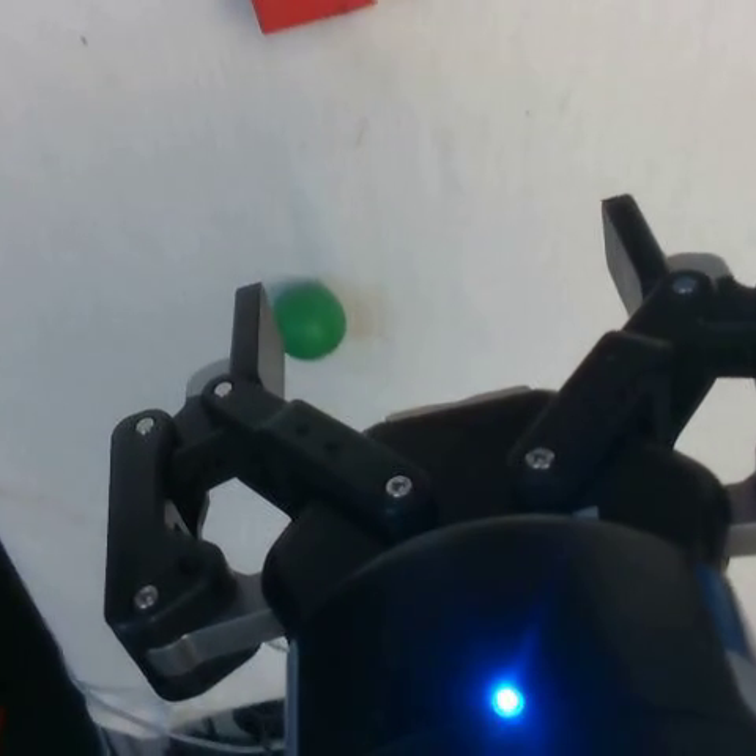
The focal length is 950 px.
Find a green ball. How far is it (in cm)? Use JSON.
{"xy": [309, 314], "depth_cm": 51.7}
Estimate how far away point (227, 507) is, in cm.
68.2
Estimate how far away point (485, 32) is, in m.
0.444
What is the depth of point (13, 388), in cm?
61.6
